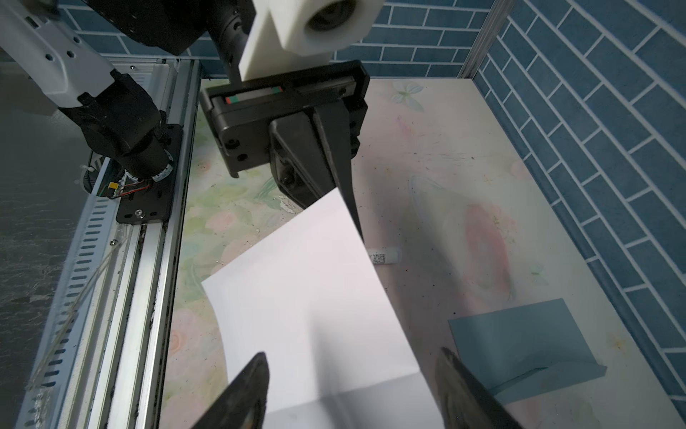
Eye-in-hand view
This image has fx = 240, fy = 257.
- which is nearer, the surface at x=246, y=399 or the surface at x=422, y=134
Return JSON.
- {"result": "surface at x=246, y=399"}
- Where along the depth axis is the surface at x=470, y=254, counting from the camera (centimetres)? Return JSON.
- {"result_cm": 43.6}
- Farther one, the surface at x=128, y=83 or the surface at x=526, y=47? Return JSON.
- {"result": "surface at x=526, y=47"}
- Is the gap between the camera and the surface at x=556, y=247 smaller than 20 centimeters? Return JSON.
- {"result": false}
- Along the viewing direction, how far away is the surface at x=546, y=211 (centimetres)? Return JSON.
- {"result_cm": 50.5}
